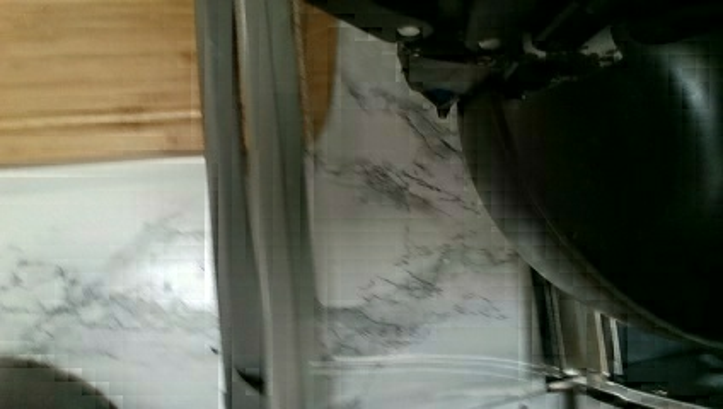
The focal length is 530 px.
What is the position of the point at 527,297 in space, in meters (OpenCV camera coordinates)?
(0.098, 0.061, 0.327)

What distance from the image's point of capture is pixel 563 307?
0.951 feet

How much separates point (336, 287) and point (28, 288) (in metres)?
0.16

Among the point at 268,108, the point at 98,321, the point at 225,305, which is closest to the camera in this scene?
the point at 268,108

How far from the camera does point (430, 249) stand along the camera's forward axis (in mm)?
317

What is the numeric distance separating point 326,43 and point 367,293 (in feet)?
0.49

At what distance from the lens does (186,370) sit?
0.28 metres

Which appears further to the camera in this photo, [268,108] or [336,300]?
[336,300]

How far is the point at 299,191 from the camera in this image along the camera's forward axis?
0.755ft

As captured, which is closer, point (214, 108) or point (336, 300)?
point (214, 108)

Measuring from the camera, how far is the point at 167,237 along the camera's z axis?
28.7 cm

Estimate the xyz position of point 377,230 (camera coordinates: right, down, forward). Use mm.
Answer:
(5, 19, 312)

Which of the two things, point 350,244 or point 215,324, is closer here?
point 215,324

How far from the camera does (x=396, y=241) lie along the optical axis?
0.31m

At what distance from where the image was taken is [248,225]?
0.24 meters

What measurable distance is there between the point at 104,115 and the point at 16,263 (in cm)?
8.9

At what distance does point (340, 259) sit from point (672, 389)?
17.9cm

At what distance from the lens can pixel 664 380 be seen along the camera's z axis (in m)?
0.26

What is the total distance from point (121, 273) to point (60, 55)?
0.12 m

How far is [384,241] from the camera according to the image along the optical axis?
1.022ft

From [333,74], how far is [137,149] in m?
0.12

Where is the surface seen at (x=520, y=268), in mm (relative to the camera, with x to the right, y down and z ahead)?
(94, 43, 328)

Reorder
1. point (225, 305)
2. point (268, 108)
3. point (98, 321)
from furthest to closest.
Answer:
point (98, 321) > point (225, 305) > point (268, 108)
